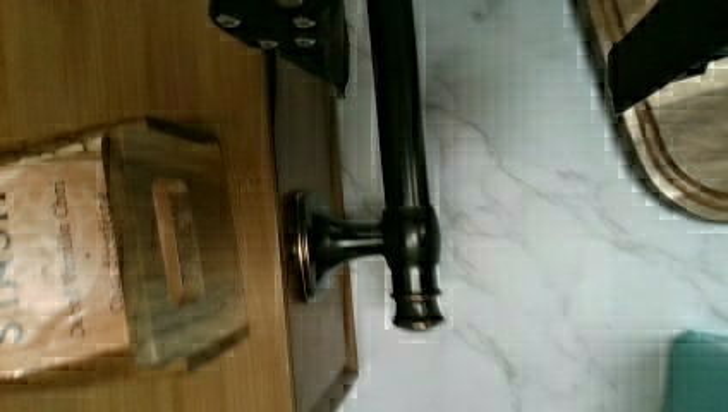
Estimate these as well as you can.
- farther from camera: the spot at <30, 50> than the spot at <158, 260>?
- Yep.
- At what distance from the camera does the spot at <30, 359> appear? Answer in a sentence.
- The camera is separated from the spot at <30, 359> by 6.5 inches.
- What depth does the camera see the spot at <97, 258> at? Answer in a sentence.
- Along the camera's viewing axis, the spot at <97, 258> is 6.8 inches out.
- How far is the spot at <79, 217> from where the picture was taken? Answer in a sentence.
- Looking through the camera, the spot at <79, 217> is about 6.8 inches away.
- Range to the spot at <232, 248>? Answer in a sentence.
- The camera is separated from the spot at <232, 248> by 7.9 inches.
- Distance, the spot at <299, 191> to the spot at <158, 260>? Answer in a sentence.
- The distance of the spot at <299, 191> from the spot at <158, 260> is about 3.6 inches.
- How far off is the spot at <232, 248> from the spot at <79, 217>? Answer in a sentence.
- In the real scene, the spot at <79, 217> and the spot at <232, 248> are separated by 2.1 inches, point to point.
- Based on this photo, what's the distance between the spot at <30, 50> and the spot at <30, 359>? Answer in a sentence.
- The spot at <30, 50> and the spot at <30, 359> sit about 5.1 inches from each other.
